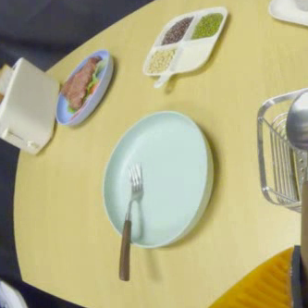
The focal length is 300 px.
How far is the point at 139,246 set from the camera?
38.8 centimetres

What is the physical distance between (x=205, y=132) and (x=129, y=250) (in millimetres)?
213

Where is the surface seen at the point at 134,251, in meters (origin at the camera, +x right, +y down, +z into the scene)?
(-0.047, 0.162, 0.432)

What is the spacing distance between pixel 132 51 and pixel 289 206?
574 millimetres

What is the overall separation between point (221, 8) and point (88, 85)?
358 millimetres

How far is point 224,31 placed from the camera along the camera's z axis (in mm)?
479

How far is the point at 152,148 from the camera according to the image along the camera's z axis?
45.9cm

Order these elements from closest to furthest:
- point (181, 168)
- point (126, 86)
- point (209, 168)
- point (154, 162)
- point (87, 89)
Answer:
point (209, 168)
point (181, 168)
point (154, 162)
point (126, 86)
point (87, 89)

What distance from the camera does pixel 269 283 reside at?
101mm

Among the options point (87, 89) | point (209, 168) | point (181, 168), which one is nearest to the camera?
point (209, 168)

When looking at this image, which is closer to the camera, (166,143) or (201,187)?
(201,187)

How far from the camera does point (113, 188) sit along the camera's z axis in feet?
1.558

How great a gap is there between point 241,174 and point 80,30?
92.2cm

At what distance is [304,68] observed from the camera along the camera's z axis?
0.333 m

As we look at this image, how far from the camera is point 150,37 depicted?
0.648 metres

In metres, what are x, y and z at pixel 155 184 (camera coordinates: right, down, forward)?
(0.001, 0.048, 0.433)

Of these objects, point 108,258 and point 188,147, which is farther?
point 108,258

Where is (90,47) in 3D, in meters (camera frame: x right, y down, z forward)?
(-0.237, -0.350, 0.889)

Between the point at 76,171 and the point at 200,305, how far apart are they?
39.8 centimetres

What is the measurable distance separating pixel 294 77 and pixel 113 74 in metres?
0.453

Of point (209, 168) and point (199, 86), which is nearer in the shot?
point (209, 168)

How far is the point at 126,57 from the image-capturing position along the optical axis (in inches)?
26.64

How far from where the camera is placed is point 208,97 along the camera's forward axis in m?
0.431
